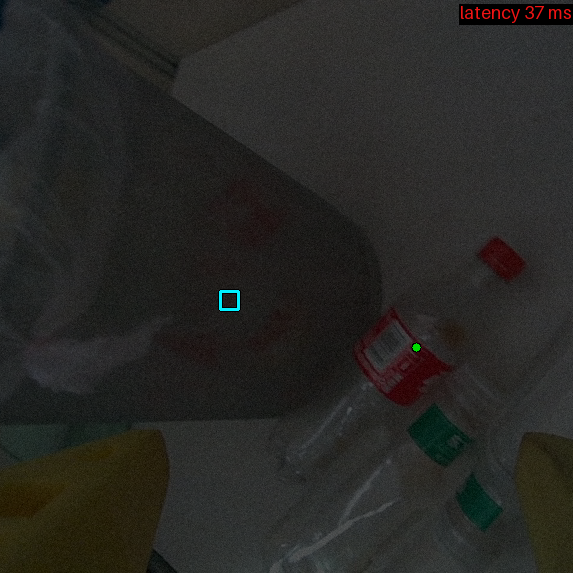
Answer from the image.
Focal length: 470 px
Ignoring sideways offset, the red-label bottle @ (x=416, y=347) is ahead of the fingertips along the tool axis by 19.1cm.
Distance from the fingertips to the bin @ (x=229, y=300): 19.8cm.
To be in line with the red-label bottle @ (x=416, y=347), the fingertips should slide 5.0cm to the right.
